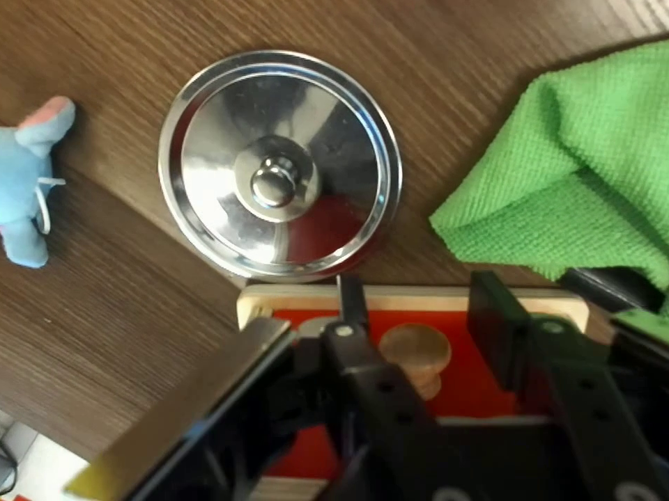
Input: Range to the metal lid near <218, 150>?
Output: 20.7 centimeters.
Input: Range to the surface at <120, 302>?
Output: 25.1 centimeters.
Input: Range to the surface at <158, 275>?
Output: 24.1 centimeters.
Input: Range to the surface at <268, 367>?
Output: 11.0 centimeters.
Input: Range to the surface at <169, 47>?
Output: 19.3 centimeters.
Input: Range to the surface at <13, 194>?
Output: 19.6 centimeters.
